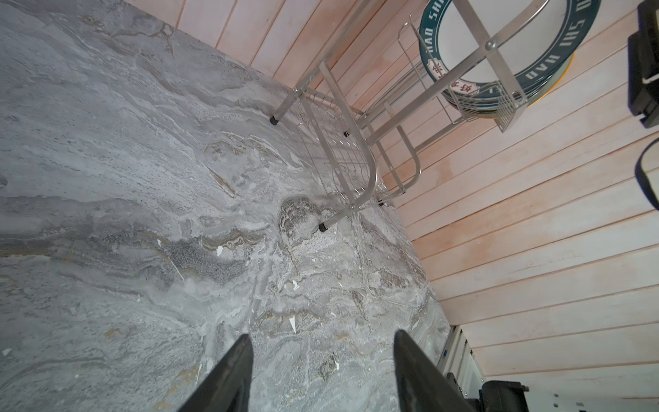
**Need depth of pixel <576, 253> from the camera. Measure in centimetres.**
Roughly 57.8 centimetres from the viewpoint.

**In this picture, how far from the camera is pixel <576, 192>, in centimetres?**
57.3 centimetres, roughly.

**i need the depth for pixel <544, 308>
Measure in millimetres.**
Roughly 618 millimetres.

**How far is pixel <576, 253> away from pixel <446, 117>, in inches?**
They're about 18.7 inches apart.

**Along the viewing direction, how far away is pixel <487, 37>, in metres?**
0.266 metres.

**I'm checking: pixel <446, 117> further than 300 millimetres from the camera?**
yes

